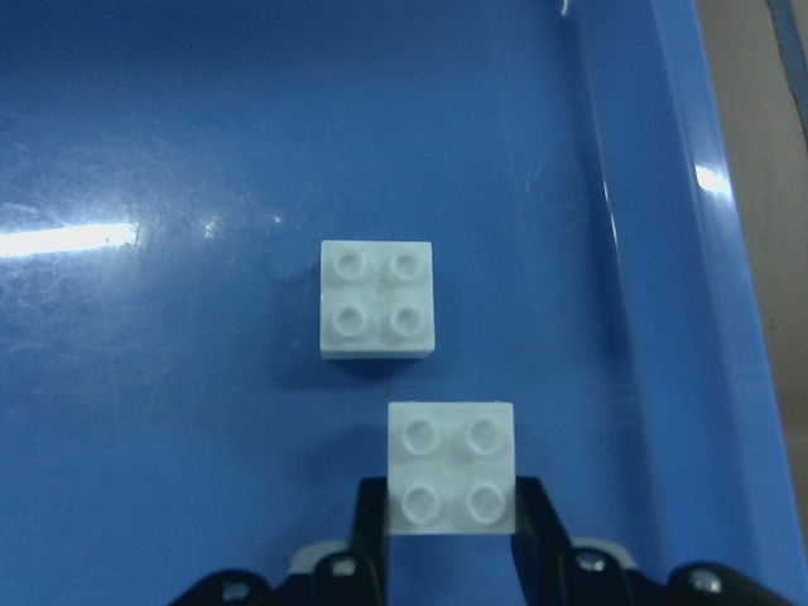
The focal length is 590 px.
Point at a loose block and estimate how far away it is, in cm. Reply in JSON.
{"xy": [375, 301], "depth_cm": 16.3}
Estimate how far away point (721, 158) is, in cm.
17.1
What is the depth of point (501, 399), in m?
0.181
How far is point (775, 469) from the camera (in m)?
0.152
